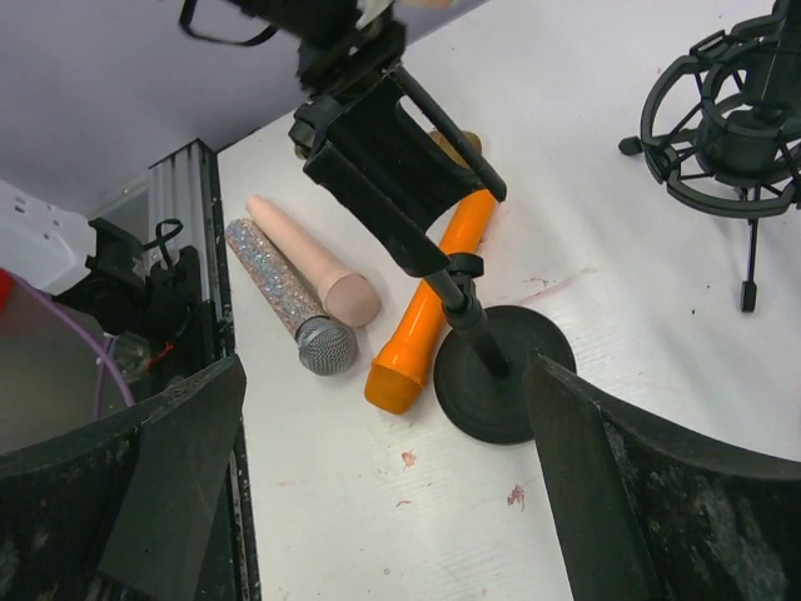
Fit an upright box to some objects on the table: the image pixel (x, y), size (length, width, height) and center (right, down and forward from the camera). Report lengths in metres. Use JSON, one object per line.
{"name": "glittery microphone", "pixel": [326, 346], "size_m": [0.229, 0.048, 0.050], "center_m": [-0.116, -0.013, 0.503]}
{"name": "beige cylinder", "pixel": [343, 293], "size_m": [0.220, 0.045, 0.046], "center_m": [-0.101, -0.046, 0.514]}

